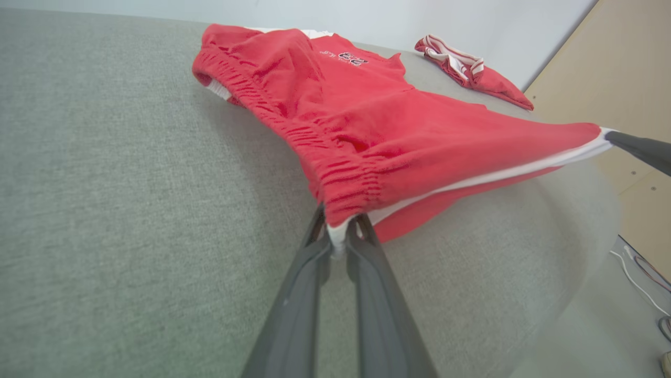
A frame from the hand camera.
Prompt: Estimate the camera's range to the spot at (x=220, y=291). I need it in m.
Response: ~0.125 metres

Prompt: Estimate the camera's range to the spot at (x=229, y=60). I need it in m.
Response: ~0.174 metres

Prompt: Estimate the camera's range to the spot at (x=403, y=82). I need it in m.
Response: ~0.323 metres

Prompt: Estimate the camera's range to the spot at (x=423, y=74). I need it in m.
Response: ~0.418 metres

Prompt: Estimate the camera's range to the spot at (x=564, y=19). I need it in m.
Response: ~0.932 metres

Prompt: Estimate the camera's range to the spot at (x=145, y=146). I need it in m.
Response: ~0.153 metres

